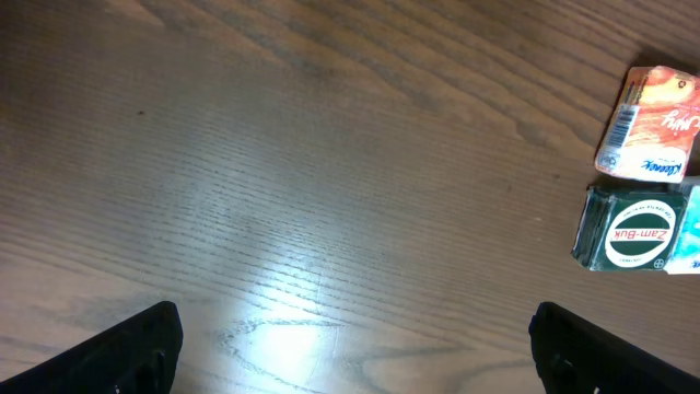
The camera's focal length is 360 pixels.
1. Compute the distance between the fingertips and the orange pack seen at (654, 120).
~26.0 centimeters
